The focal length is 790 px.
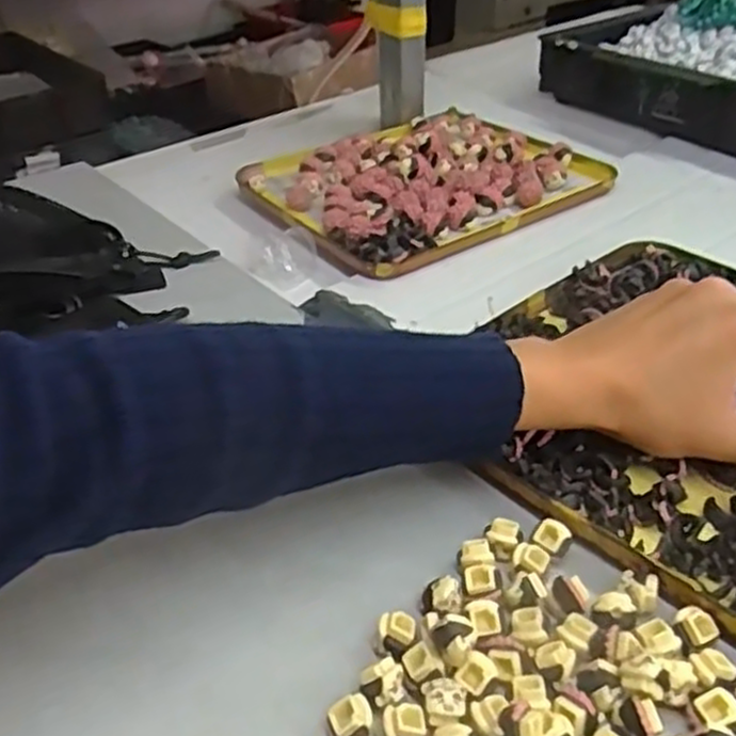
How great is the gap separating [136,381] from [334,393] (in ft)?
0.23

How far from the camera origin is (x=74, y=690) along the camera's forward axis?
295 millimetres

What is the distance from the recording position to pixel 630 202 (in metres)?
0.61

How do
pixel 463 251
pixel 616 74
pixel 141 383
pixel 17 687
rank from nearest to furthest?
pixel 141 383
pixel 17 687
pixel 463 251
pixel 616 74

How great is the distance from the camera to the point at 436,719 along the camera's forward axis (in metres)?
0.27

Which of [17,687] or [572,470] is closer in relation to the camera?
[17,687]

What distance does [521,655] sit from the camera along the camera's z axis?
0.940ft

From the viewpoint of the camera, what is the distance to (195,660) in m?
0.30

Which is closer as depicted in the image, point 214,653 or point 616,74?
point 214,653

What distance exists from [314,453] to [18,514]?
0.10 meters

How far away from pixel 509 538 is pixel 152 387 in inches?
6.32

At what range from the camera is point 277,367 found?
28.7 cm

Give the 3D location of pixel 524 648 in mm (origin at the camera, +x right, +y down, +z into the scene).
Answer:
(57, 103, 289)

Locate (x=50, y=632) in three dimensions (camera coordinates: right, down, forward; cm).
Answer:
(-12.7, 10.5, 31.5)

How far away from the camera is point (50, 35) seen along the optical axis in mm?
2592

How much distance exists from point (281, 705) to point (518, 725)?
87 mm

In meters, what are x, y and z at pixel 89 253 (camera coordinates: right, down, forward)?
(-0.181, -0.074, 0.511)

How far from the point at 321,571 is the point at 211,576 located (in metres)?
0.05

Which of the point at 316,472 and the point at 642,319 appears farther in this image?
the point at 642,319

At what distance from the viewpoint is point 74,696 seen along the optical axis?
29.3 cm

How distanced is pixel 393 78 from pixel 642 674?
574mm

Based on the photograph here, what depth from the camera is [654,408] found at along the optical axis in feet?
1.12

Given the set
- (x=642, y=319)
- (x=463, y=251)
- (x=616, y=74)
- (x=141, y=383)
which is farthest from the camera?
(x=616, y=74)
